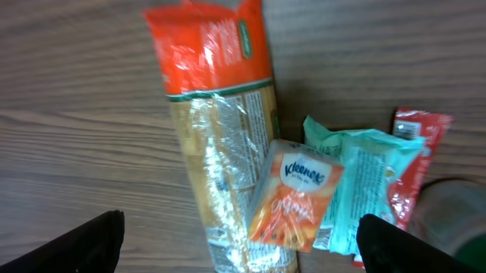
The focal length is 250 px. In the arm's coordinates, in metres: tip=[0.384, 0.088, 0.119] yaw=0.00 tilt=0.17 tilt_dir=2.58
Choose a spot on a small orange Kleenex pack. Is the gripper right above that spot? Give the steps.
Small orange Kleenex pack: pixel (292, 193)
Going straight down, the gripper lands at: (259, 142)
Gap right in the picture ≈ 0.025 m
Gap up in the picture ≈ -0.029 m
Picture right, in the arm's axes = (cos(yaw), sin(yaw)) = (cos(0.00), sin(0.00)) = (1.000, 0.000)
Picture up, in the arm's axes = (-sin(yaw), cos(yaw)) = (0.000, 1.000)
Move = gap right × picture right + gap up × picture up = 0.025 × (1.000, 0.000) + (-0.029) × (0.000, 1.000) = (0.025, -0.029) m
Goal = tip + move = (0.384, 0.088) + (0.025, -0.029) = (0.409, 0.059) m
Distance to move = √(0.025² + (-0.029)²) = 0.038 m
Lined up (within 0.02 m)? 0.038 ≥ 0.02, so no
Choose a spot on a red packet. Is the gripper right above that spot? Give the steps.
Red packet: pixel (417, 162)
Going straight down, the gripper lands at: (259, 142)
Gap right in the picture ≈ 0.117 m
Gap up in the picture ≈ -0.014 m
Picture right, in the arm's axes = (cos(yaw), sin(yaw)) = (cos(0.00), sin(0.00)) = (1.000, 0.000)
Picture up, in the arm's axes = (-sin(yaw), cos(yaw)) = (0.000, 1.000)
Move = gap right × picture right + gap up × picture up = 0.117 × (1.000, 0.000) + (-0.014) × (0.000, 1.000) = (0.117, -0.014) m
Goal = tip + move = (0.384, 0.088) + (0.117, -0.014) = (0.501, 0.074) m
Distance to move = √(0.117² + (-0.014)²) = 0.118 m
Lined up (within 0.02 m)? 0.118 ≥ 0.02, so no
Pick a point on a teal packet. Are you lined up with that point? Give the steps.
Teal packet: pixel (365, 182)
Going straight down, the gripper lands at: (259, 142)
Gap right in the picture ≈ 0.078 m
Gap up in the picture ≈ -0.027 m
Picture right, in the arm's axes = (cos(yaw), sin(yaw)) = (cos(0.00), sin(0.00)) = (1.000, 0.000)
Picture up, in the arm's axes = (-sin(yaw), cos(yaw)) = (0.000, 1.000)
Move = gap right × picture right + gap up × picture up = 0.078 × (1.000, 0.000) + (-0.027) × (0.000, 1.000) = (0.078, -0.027) m
Goal = tip + move = (0.384, 0.088) + (0.078, -0.027) = (0.462, 0.061) m
Distance to move = √(0.078² + (-0.027)²) = 0.083 m
Lined up (within 0.02 m)? 0.083 ≥ 0.02, so no
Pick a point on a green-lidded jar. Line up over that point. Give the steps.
Green-lidded jar: pixel (455, 221)
Going straight down, the gripper lands at: (259, 142)
Gap right in the picture ≈ 0.132 m
Gap up in the picture ≈ -0.042 m
Picture right, in the arm's axes = (cos(yaw), sin(yaw)) = (cos(0.00), sin(0.00)) = (1.000, 0.000)
Picture up, in the arm's axes = (-sin(yaw), cos(yaw)) = (0.000, 1.000)
Move = gap right × picture right + gap up × picture up = 0.132 × (1.000, 0.000) + (-0.042) × (0.000, 1.000) = (0.132, -0.042) m
Goal = tip + move = (0.384, 0.088) + (0.132, -0.042) = (0.516, 0.046) m
Distance to move = √(0.132² + (-0.042)²) = 0.139 m
Already lined up (within 0.02 m)? 0.139 ≥ 0.02, so no
